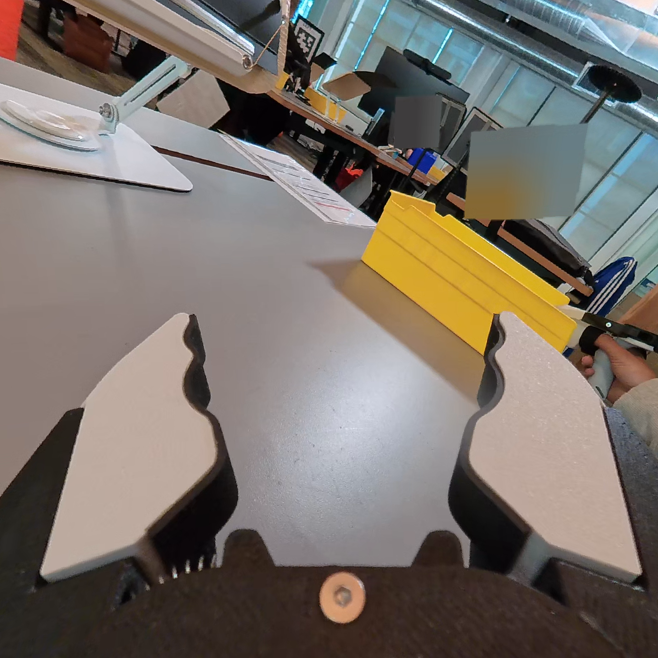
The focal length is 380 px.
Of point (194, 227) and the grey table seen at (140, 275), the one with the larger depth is point (194, 227).
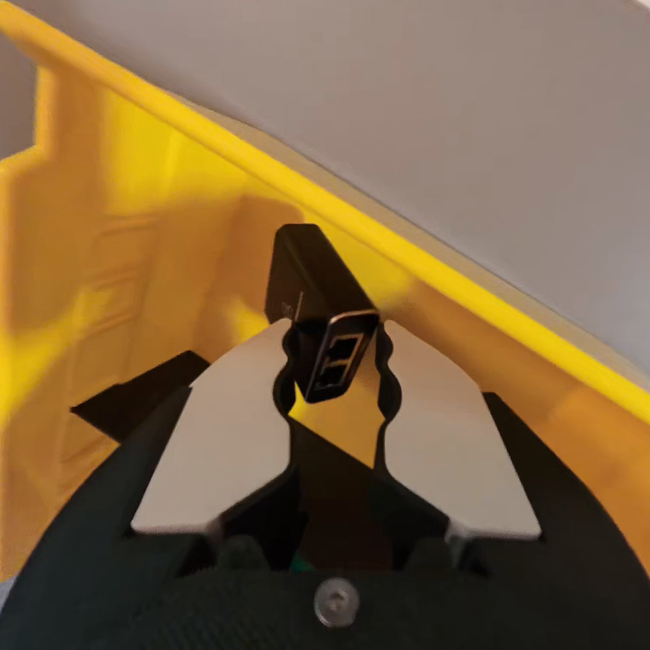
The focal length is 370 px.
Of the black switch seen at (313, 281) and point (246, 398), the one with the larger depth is the black switch seen at (313, 281).
